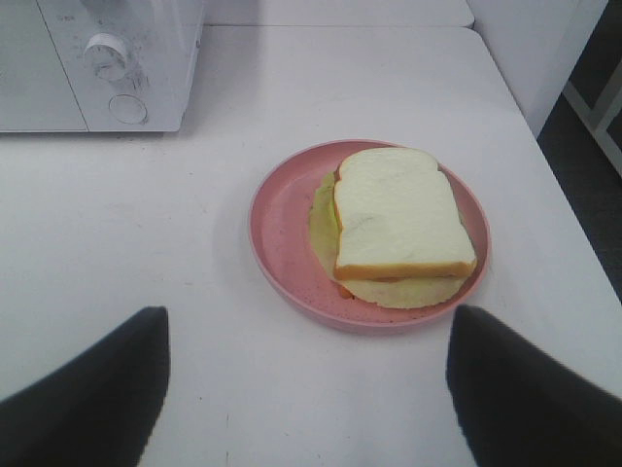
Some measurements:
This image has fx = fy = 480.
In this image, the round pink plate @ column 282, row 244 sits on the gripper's left.
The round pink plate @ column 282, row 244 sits 17.4 inches from the camera.
